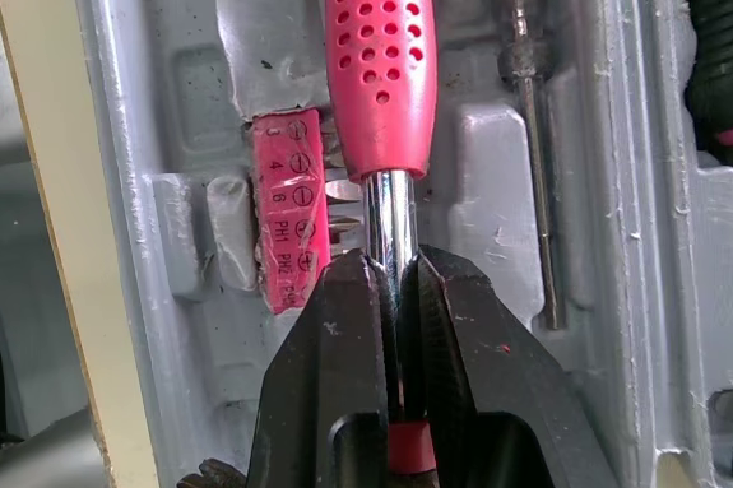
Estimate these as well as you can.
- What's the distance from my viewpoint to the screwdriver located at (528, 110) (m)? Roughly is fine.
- Approx. 0.12 m.
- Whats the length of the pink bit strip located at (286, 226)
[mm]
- Approx. 46 mm.
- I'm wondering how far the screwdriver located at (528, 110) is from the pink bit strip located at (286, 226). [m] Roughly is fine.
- Approx. 0.06 m.
